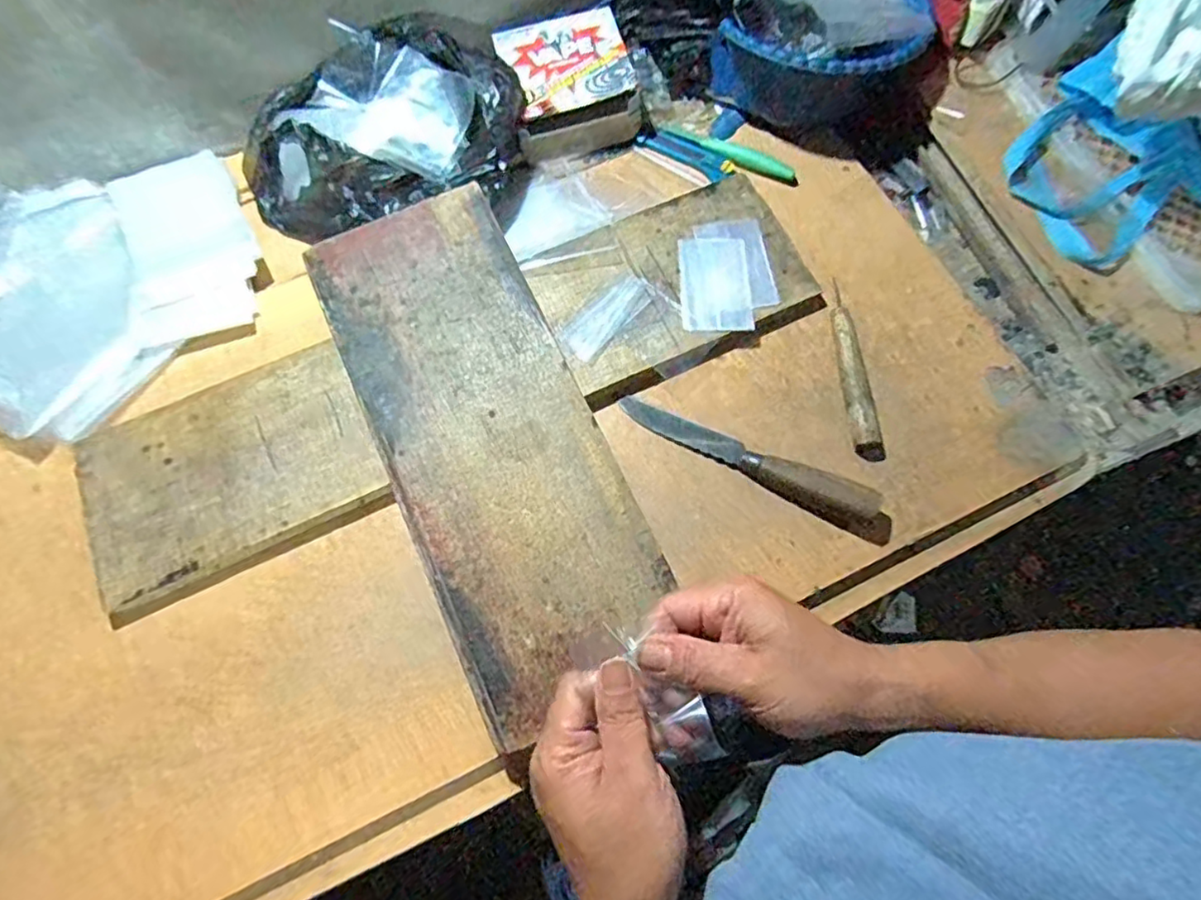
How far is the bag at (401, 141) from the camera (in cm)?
64.7
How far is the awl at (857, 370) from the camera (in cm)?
59.4
